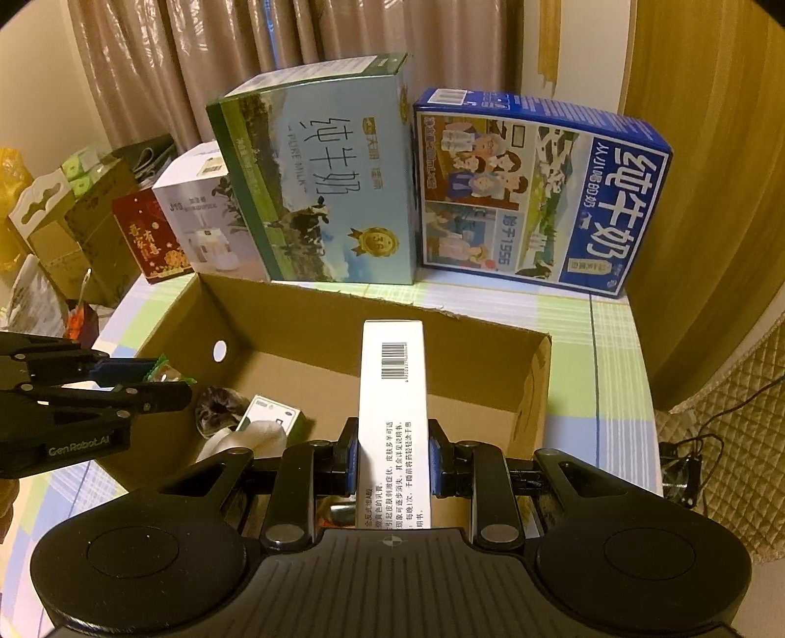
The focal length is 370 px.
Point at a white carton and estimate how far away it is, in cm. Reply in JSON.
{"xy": [393, 488], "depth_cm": 11.0}
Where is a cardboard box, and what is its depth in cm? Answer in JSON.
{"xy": [535, 189], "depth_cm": 35.4}
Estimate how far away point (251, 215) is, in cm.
40.7
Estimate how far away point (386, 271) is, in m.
0.46
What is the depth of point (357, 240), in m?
0.42
